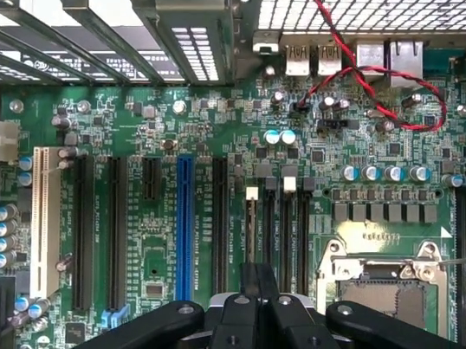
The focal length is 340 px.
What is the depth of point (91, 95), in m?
0.209
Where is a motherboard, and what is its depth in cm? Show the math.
Position in the image: (141, 190)
Opposite edges: (2, 203), (459, 194)
Size in the image = sqrt((459 - 2)^2 + (203 - 194)^2) = 457 px
True size: about 27.7 cm
Depth = focal length * true size / size in the image = 340 * 27.7 / 457 = 20.6 cm
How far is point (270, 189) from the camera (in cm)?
18.6
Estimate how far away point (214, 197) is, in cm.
19.8
